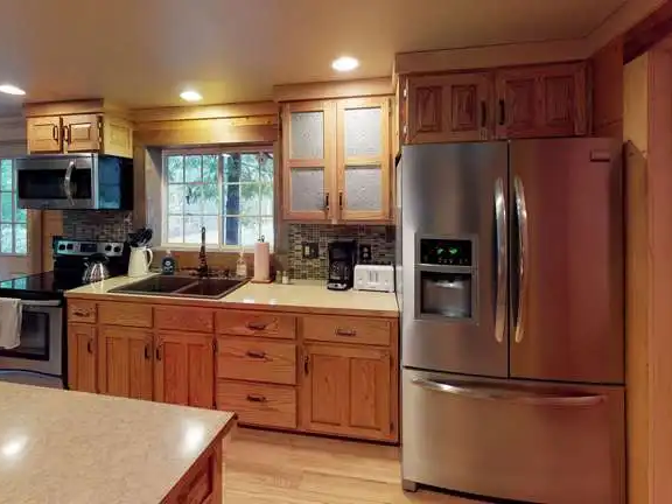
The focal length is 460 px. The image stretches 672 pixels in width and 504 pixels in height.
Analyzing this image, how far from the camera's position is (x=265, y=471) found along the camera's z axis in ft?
7.74

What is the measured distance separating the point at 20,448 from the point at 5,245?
13.2ft

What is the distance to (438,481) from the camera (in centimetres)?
215

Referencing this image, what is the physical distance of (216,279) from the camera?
3.40m

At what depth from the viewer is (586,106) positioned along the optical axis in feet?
7.60

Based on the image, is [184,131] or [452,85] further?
[184,131]

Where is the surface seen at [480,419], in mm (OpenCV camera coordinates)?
(637, 743, 2081)

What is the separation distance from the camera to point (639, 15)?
1.82 metres

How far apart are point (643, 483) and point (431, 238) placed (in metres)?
1.29

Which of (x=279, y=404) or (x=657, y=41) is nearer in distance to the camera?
(x=657, y=41)

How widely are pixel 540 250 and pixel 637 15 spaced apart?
3.17 feet

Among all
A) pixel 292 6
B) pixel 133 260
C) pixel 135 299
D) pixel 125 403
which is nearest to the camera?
pixel 125 403

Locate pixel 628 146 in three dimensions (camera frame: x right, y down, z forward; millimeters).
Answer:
(1201, -435, 1953)

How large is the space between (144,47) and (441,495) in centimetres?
260

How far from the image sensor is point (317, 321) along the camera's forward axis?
2.57m

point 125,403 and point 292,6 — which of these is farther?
point 292,6

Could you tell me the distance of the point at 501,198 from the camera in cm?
198

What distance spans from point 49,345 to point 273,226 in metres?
1.67

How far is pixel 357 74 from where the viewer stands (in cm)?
271

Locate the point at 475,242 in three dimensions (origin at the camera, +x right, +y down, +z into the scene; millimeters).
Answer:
(605, -43, 2041)

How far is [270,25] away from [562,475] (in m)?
2.32

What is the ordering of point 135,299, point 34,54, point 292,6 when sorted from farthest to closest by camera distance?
point 135,299
point 34,54
point 292,6

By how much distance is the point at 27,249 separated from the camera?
407 centimetres
